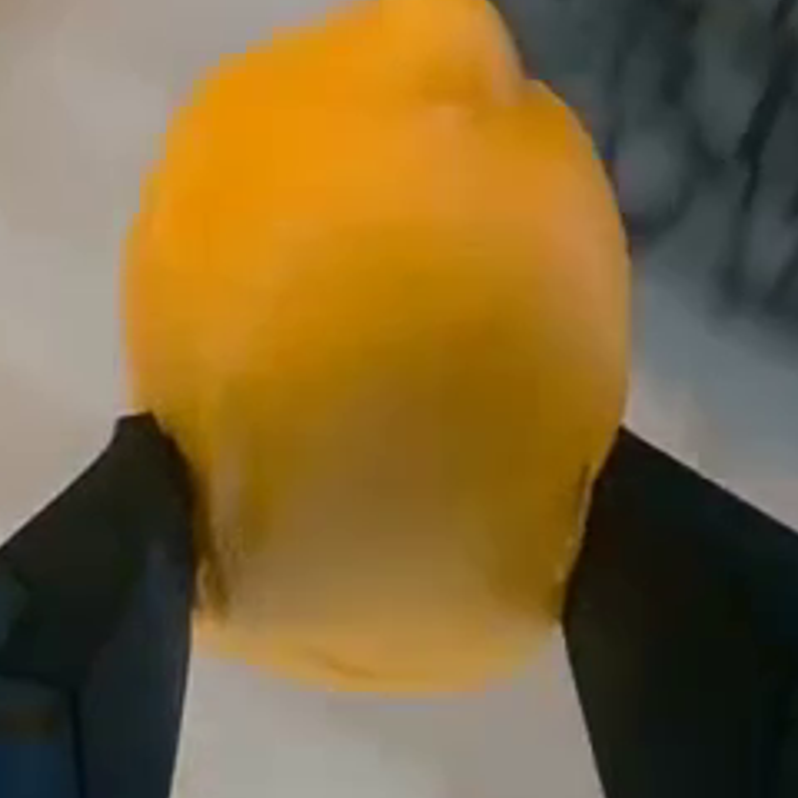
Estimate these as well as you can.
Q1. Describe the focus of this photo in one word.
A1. Blurry

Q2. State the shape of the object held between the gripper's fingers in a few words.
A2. Rounded, with a bump on top

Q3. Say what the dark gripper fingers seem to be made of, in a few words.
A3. Black plastic or rubber

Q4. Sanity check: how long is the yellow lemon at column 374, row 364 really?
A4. ~6 centimeters

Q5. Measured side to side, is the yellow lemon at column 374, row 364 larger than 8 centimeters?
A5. No

